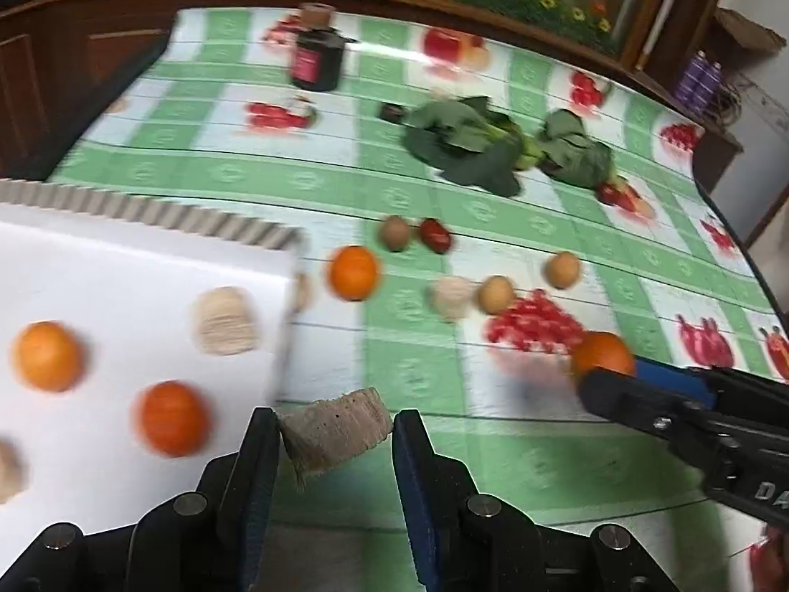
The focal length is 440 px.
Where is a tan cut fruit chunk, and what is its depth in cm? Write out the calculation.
Location: (335, 437)
Endpoints: (286, 450), (386, 407)
Apparent size = sqrt((386 - 286)^2 + (450 - 407)^2) = 109 px
True size ≈ 3.0 cm
Depth = focal length * true size / apparent size = 440 * 3.0 / 109 = 12.1 cm
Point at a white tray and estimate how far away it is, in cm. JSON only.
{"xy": [110, 258], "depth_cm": 23.7}
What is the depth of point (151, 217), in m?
0.228
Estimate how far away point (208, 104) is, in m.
0.376
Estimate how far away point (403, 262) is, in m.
0.282
